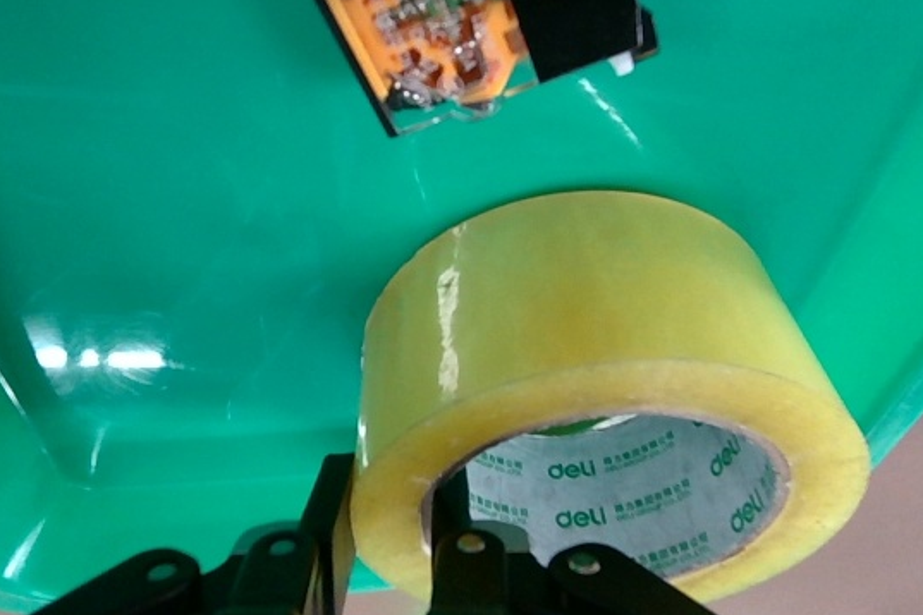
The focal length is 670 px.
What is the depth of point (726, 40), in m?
0.130
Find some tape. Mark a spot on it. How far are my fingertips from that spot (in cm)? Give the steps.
Where the fingertips would meet: at (395, 492), depth ≈ 16.4 cm
Tape: at (590, 349), depth ≈ 11.3 cm
Ahead = object depth − fingertip depth = 11.3 − 16.4 = -5.1 cm
Right of the fingertips ≈ 3.6 cm
Down from the fingertips ≈ -4.4 cm
Distance = √(ahead² + right² + down²) = √((-5.1)² + 3.6² + (-4.4)²) = 7.6 cm
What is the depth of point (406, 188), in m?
0.144
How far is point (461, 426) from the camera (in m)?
0.119
